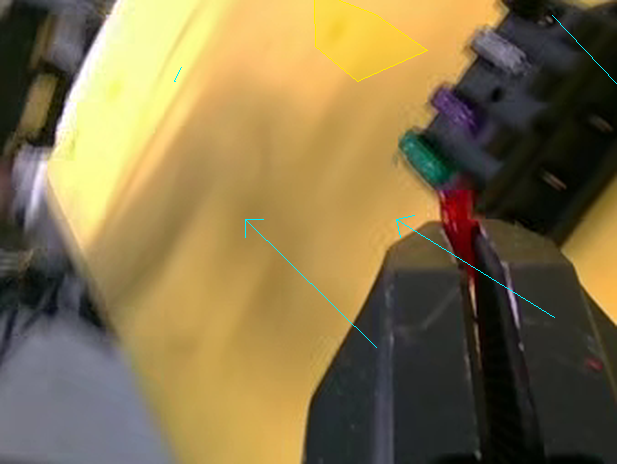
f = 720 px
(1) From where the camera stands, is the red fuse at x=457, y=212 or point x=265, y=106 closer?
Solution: The red fuse at x=457, y=212.
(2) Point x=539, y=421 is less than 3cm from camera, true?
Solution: No.
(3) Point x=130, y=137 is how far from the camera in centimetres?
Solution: 46.4cm.
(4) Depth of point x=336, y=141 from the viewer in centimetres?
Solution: 27.8cm.
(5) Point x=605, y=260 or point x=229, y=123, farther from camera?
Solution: Point x=229, y=123.
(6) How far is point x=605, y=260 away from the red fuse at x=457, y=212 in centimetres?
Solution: 9.7cm.
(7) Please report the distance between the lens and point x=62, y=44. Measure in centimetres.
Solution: 26.0cm.
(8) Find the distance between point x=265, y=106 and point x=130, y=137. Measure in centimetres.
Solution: 15.9cm.
